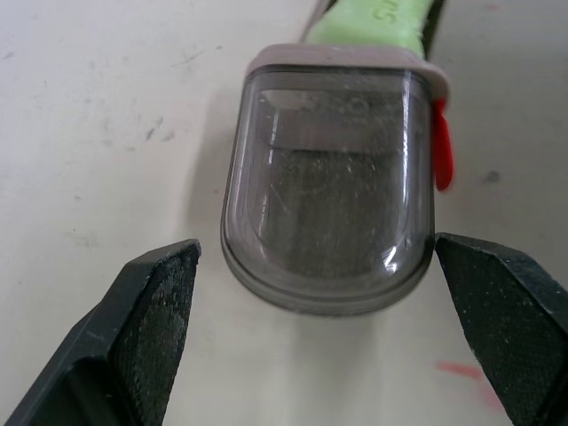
How far is pixel (x=117, y=287) to pixel (x=362, y=234)? Answer in inches. Tell me briefly. Just about 2.4 in.
Check if pixel (x=117, y=287) is closer to camera than pixel (x=372, y=197). Yep
quick q: pixel (x=362, y=234) under 6 in from the cam? Yep
How far apart, point to point, are pixel (x=75, y=242) and pixel (x=372, y=197)? Answer in inches. Tell me briefly. I get 4.8 in.
Could you estimate how far pixel (x=409, y=182) is from the camera? Answer in inches. Tell me briefly. 3.9 in from the camera.
What is the Euclidean distance between pixel (x=495, y=286) and pixel (x=409, y=182)? Answer in inches. Tell me briefly. 1.4 in
What depth would a depth sensor at the camera report for pixel (x=488, y=275)? Answer in inches. Tell me briefly. About 3.0 in.
nearer the camera? pixel (x=495, y=286) or pixel (x=75, y=242)
Tell me briefly. Closer: pixel (x=495, y=286)
